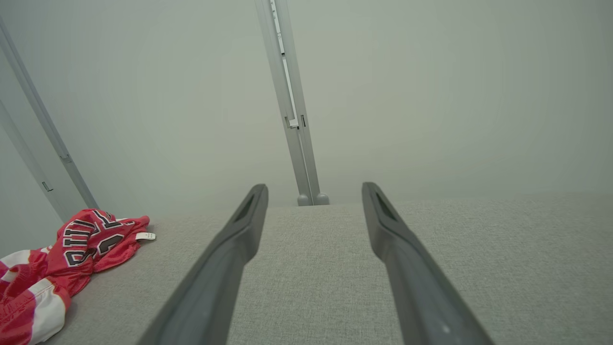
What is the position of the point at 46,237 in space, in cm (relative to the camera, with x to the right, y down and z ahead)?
(-86.5, 21.7, 74.2)

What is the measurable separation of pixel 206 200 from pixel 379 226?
91.0 centimetres

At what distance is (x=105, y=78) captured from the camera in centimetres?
78.7

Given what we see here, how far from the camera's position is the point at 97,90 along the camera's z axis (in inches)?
32.03

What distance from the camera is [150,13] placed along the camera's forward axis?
2.200ft

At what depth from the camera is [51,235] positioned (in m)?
0.760

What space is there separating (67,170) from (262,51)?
0.974m

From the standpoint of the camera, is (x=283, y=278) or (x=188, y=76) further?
(x=188, y=76)

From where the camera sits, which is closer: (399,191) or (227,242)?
(227,242)

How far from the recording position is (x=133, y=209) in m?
1.011

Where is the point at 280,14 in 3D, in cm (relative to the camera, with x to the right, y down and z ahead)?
(-6.9, -40.3, 59.9)

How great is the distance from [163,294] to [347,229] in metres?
0.273

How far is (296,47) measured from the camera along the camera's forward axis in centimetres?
62.3

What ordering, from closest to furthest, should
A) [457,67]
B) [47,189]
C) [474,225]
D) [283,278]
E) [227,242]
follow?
[227,242] → [283,278] → [474,225] → [457,67] → [47,189]

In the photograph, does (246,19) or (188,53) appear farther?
(188,53)

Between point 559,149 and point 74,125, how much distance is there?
5.240 feet

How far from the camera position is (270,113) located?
2.327 feet

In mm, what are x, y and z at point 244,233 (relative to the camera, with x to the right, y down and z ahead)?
(-22, 21, 82)

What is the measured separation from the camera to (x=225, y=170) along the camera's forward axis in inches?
32.53

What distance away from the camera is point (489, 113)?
1.901 feet

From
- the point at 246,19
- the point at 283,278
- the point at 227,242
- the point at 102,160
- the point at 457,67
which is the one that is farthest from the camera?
the point at 102,160

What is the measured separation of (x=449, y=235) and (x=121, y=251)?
1.727 feet

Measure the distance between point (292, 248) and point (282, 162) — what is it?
44.3 cm
